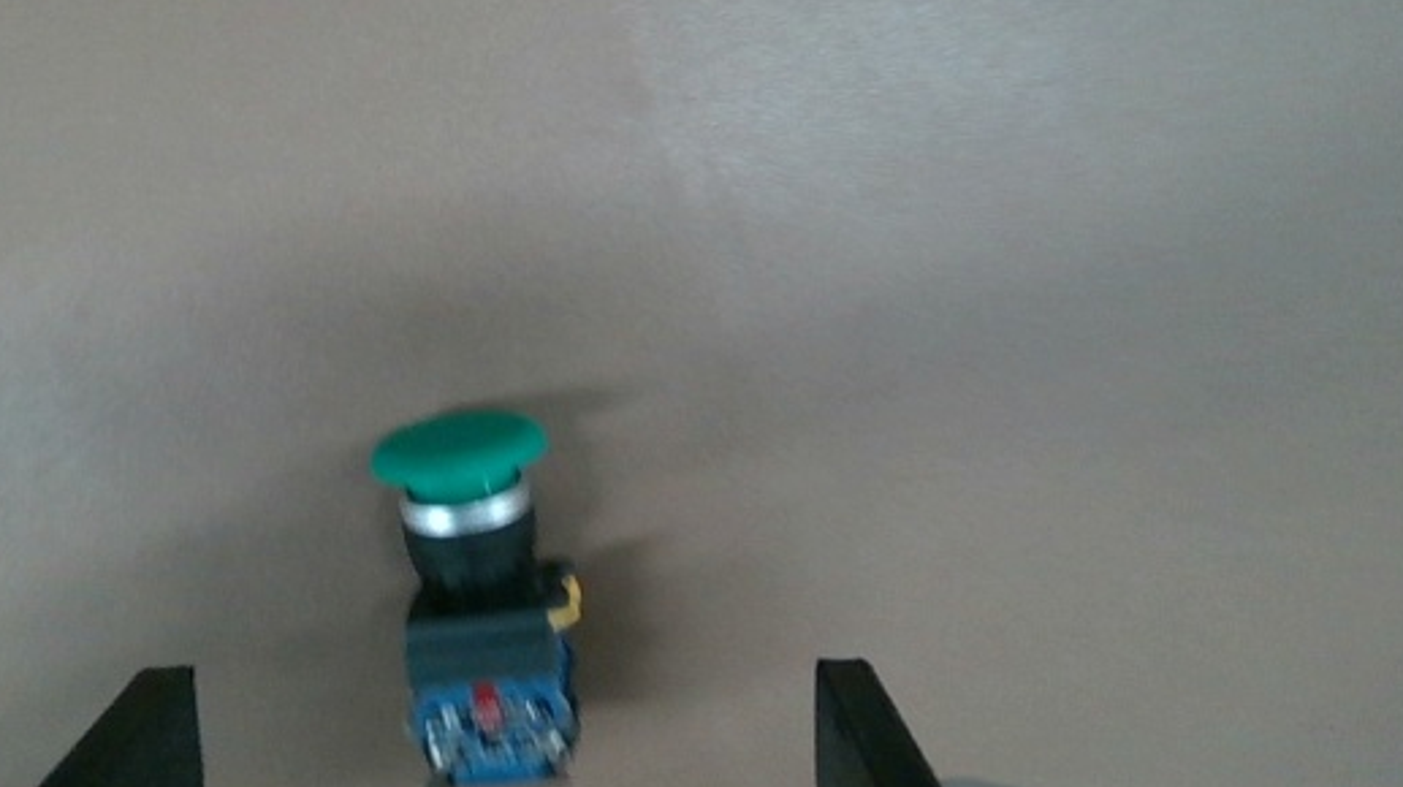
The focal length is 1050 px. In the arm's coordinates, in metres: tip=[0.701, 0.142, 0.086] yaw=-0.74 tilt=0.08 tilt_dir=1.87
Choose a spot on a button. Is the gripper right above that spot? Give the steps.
Button: at (478, 598)
Spot straight below the gripper: (552, 522)
Error right in the picture ≈ -0.015 m
Error up in the picture ≈ -0.012 m
Picture right, in the arm's axes = (cos(yaw), sin(yaw)) = (cos(-0.74), sin(-0.74)) = (0.738, -0.674)
Picture up, in the arm's axes = (-sin(yaw), cos(yaw)) = (0.674, 0.738)
Move = error right × picture right + error up × picture up = -0.015 × (0.738, -0.674) + (-0.012) × (0.674, 0.738) = (-0.019, 0.001) m
New position = tip + move = (0.701, 0.142) + (-0.019, 0.001) = (0.682, 0.143) m
Distance to move = √((-0.019)² + 0.001²) = 0.019 m
Lined up (within 0.02 m)? 0.019 < 0.02, so yes
